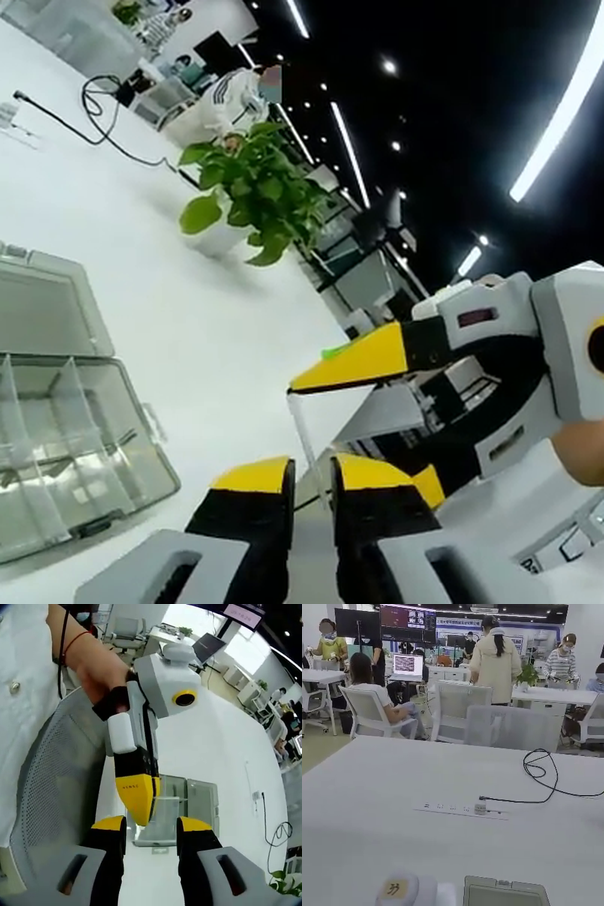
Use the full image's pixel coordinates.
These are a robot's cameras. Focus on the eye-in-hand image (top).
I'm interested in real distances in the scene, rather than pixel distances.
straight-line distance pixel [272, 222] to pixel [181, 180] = 0.459 m.
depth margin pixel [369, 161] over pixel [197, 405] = 4.785 m.
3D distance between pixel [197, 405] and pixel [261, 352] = 0.282 m.
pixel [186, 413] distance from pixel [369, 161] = 5.640 m.
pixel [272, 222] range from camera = 0.639 m.
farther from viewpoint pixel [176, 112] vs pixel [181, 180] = Pixel [176, 112].
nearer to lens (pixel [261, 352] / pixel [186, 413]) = Pixel [186, 413].
